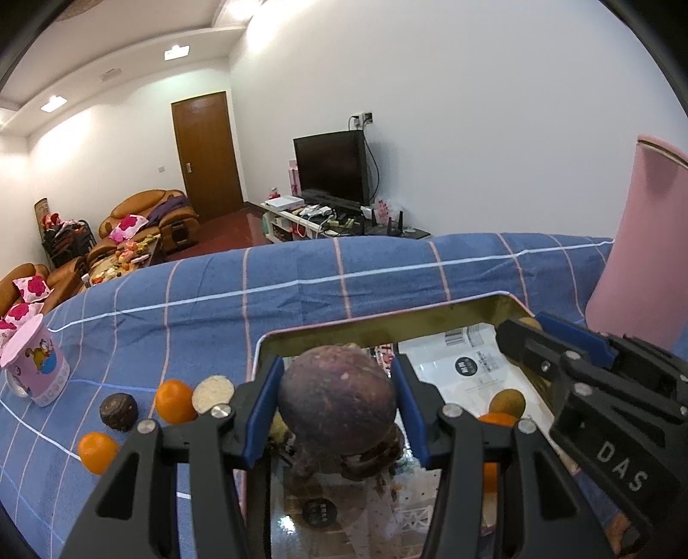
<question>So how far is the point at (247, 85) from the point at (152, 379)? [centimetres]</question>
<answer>They're about 366.6 centimeters apart.</answer>
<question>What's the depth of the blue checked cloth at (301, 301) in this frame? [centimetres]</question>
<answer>Around 22.0 centimeters.</answer>
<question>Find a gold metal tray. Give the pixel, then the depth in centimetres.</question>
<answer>(473, 310), 19.4 centimeters</answer>
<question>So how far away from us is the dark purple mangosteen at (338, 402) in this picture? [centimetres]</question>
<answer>8.3 centimeters or so.</answer>
